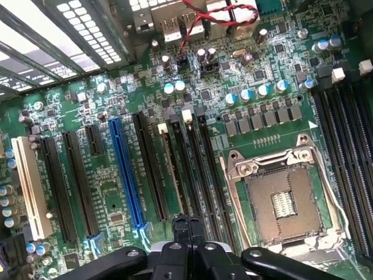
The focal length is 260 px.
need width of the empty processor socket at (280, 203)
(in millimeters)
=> Maybe 47 mm.
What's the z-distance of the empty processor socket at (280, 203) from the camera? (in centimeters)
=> Around 20.7 cm.
